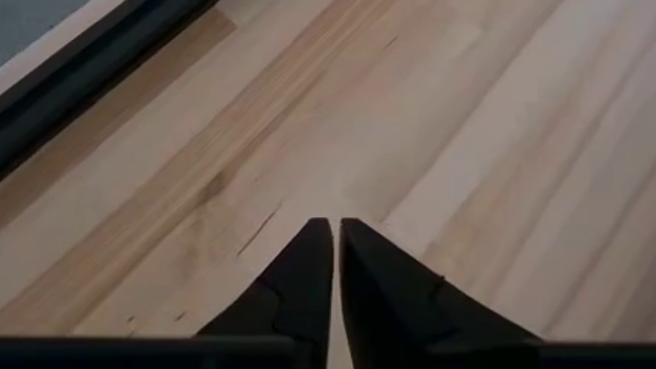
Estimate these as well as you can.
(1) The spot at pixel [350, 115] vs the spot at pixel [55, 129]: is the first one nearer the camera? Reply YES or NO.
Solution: NO
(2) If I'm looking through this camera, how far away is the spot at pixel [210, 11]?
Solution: I'd estimate 24.1cm.
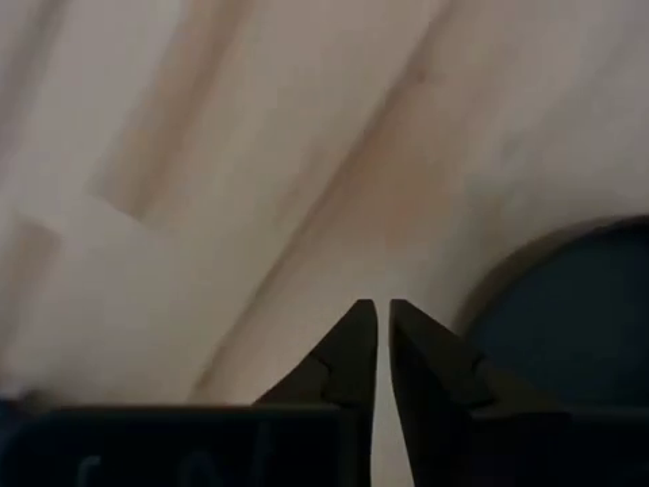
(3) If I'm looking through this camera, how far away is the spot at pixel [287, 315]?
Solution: I'd estimate 21.6cm.
